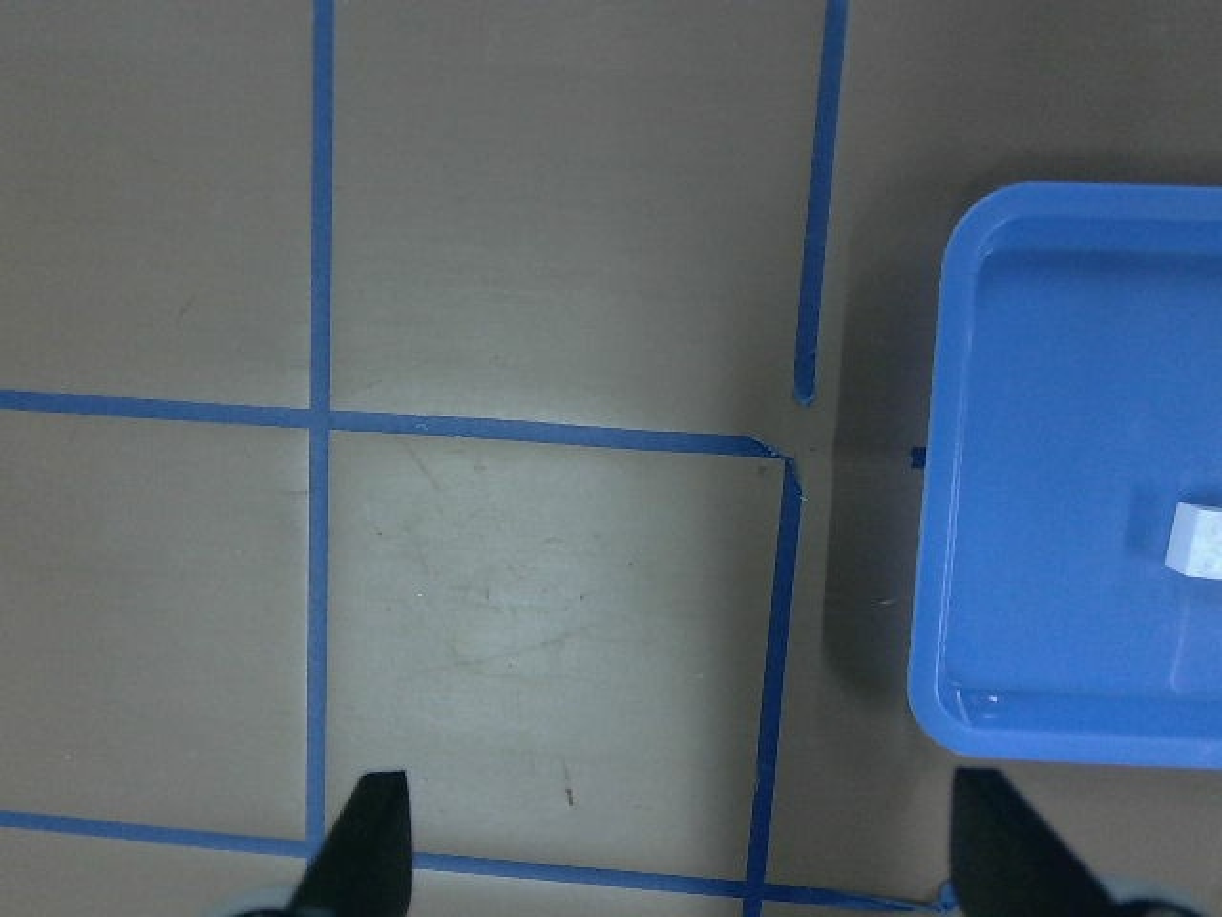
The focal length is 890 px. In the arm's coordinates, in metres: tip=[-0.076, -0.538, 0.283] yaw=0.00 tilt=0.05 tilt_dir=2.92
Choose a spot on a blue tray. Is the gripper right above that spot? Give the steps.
Blue tray: pixel (1062, 648)
Spot straight below the gripper: (674, 517)
Offset right in the picture ≈ 0.194 m
Offset up in the picture ≈ -0.069 m
Picture right, in the arm's axes = (cos(yaw), sin(yaw)) = (cos(0.00), sin(0.00)) = (1.000, 0.000)
Picture up, in the arm's axes = (-sin(yaw), cos(yaw)) = (0.000, 1.000)
Move = offset right * picture right + offset up * picture up = 0.194 * (1.000, 0.000) + (-0.069) * (0.000, 1.000) = (0.194, -0.069) m
Target = tip + move = (-0.076, -0.538) + (0.194, -0.069) = (0.118, -0.607) m
Distance to move = sqrt(0.194^2 + (-0.069)^2) = 0.206 m
Lined up (within 0.02 m)? 0.206 >= 0.02, so no
